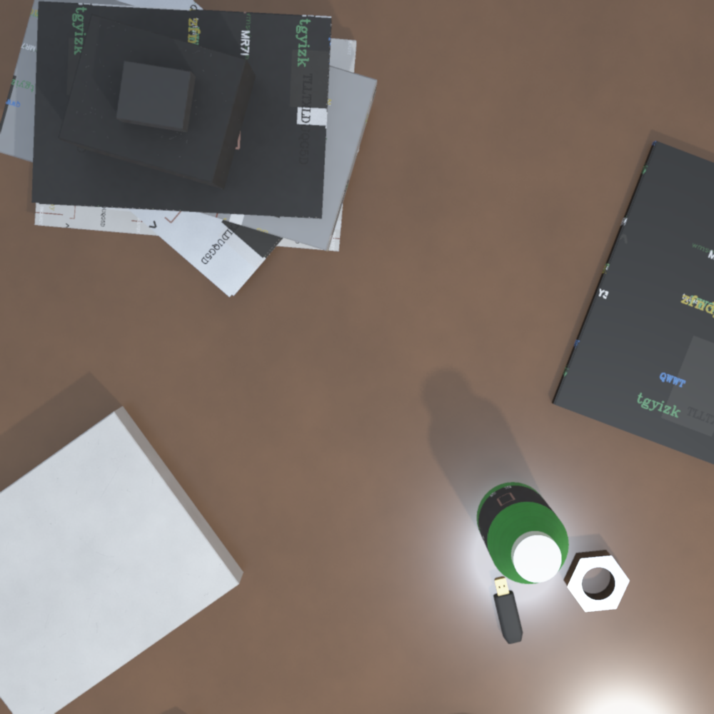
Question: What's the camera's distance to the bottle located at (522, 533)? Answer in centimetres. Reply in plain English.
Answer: Its depth is about 83.4cm.

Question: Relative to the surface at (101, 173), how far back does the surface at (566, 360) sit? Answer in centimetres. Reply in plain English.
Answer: The surface at (566, 360) is farther by 13.2cm.

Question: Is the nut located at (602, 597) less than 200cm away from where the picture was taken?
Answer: yes

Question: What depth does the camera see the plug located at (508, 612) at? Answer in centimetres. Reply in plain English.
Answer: Close to 94.3cm.

